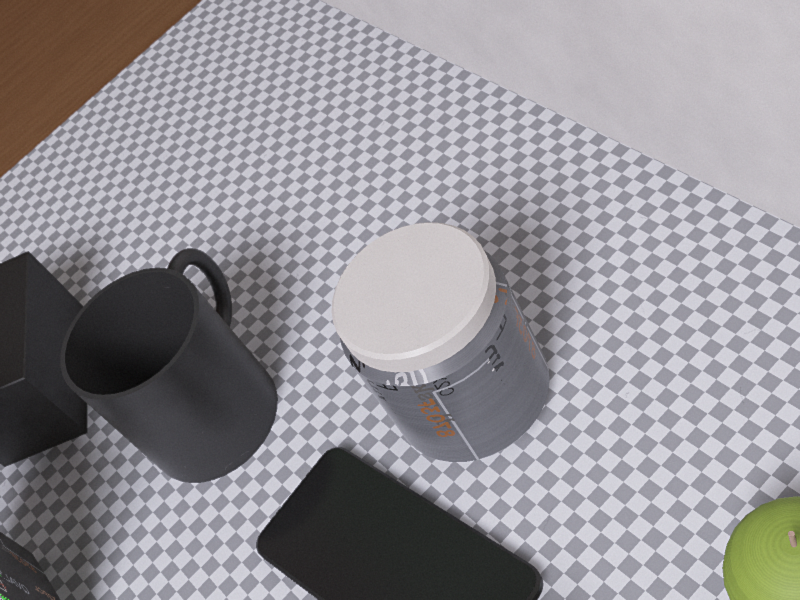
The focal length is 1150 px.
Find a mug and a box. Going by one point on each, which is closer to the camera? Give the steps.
Mug: at (193, 392), depth ~ 61.5 cm
Box: at (35, 362), depth ~ 69.6 cm
Compare the depths: 61.5 < 69.6
Closer to the camera: mug
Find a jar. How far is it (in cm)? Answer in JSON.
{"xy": [441, 341], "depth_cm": 53.3}
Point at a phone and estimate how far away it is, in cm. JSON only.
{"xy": [384, 542], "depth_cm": 59.2}
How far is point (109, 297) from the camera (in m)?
0.654
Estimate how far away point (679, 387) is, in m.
0.592
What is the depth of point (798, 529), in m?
0.467
